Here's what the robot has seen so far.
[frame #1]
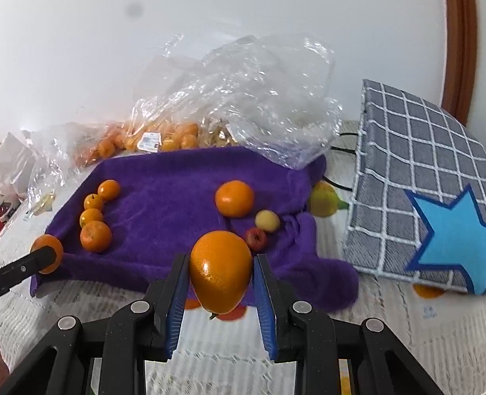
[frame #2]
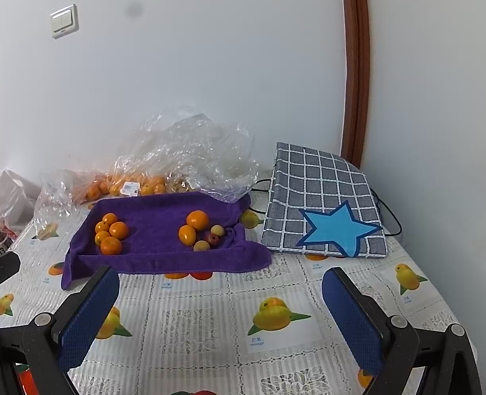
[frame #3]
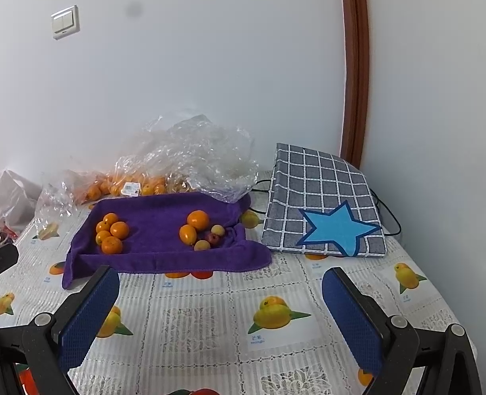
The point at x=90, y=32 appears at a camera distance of 0.454 m.
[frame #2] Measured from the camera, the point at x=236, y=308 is 0.323 m away.
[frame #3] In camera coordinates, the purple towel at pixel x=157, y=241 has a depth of 0.445 m.
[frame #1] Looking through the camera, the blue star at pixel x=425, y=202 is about 0.230 m away.
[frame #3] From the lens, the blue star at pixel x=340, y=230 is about 0.435 m away.
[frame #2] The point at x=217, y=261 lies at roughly 0.380 m from the camera.
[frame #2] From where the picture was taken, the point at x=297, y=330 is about 0.282 m away.
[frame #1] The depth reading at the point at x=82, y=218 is 0.270 m.
